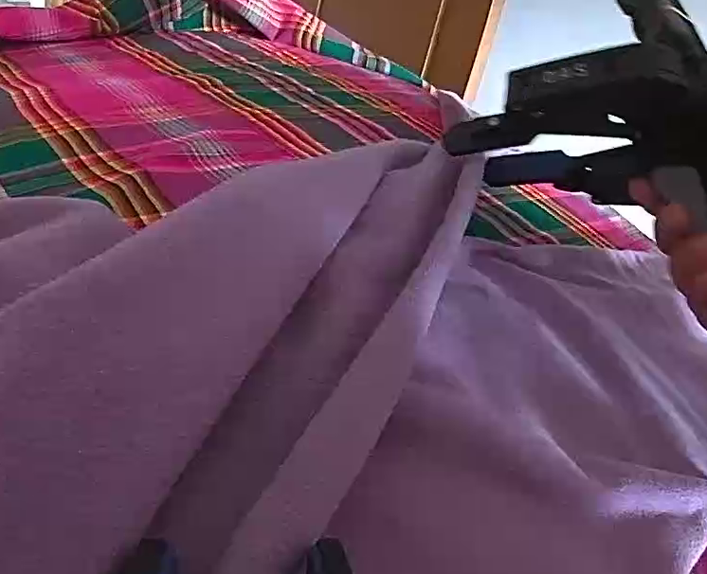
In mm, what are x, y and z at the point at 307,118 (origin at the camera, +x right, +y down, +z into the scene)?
(-29, -120, 402)

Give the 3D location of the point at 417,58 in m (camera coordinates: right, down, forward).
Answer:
(0.182, -0.592, 1.417)

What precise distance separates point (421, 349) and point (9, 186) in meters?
0.206

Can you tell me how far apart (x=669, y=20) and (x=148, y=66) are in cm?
39.3

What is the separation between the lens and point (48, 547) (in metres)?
0.094

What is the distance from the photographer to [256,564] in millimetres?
112

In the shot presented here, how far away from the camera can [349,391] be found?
15.5cm

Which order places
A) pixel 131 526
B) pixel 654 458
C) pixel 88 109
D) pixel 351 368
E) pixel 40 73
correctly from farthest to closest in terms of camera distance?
pixel 40 73
pixel 88 109
pixel 654 458
pixel 351 368
pixel 131 526

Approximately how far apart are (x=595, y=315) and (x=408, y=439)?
0.138 metres

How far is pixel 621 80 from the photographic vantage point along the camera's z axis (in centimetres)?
20.4

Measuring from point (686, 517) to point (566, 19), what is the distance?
1486 mm

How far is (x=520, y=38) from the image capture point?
1471 millimetres

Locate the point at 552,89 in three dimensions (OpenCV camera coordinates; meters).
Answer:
(0.086, -0.086, 0.227)

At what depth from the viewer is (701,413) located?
0.230 meters

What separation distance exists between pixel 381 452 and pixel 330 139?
0.261m

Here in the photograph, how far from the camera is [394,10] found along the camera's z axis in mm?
1439

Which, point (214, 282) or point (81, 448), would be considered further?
point (214, 282)

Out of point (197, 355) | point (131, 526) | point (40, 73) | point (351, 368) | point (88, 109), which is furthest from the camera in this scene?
point (40, 73)

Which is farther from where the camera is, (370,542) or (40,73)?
(40,73)

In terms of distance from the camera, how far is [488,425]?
18.0 centimetres

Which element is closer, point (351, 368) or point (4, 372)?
point (4, 372)

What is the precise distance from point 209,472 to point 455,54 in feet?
4.484

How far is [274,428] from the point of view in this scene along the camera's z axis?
141 mm
